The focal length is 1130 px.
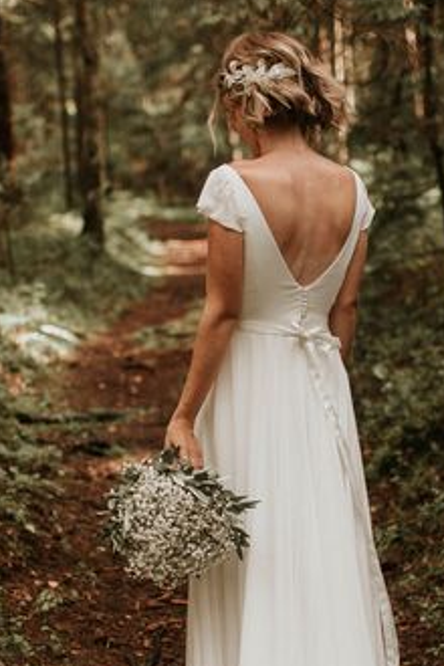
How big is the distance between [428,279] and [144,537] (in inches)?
418

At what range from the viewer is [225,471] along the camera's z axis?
14.8 ft

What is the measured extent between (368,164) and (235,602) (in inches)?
401

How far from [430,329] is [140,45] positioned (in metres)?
19.3

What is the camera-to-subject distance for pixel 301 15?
11163 millimetres

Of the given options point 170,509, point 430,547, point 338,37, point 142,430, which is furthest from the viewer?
point 338,37

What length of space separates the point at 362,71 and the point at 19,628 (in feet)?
47.7

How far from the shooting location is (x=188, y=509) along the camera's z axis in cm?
411

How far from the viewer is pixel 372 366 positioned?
11.7 metres

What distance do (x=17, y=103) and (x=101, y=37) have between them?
11.8ft

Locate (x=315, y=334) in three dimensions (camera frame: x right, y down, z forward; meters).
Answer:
(0.37, 0.01, 4.45)

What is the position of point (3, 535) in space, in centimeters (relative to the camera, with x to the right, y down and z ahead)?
(-141, 130, 722)

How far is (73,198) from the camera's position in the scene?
98.3ft

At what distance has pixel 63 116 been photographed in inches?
1075

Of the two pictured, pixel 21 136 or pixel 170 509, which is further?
pixel 21 136

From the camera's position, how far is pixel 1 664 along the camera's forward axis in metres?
5.77

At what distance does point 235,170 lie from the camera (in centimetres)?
415

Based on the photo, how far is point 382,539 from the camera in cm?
780

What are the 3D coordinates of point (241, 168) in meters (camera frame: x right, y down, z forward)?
(0.07, -0.59, 4.17)

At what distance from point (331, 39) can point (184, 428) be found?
11.5 metres

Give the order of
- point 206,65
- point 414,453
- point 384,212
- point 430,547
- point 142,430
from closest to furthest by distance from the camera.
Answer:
point 430,547 → point 414,453 → point 142,430 → point 384,212 → point 206,65

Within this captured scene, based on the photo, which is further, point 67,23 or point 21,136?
point 21,136

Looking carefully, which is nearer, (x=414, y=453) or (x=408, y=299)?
(x=414, y=453)
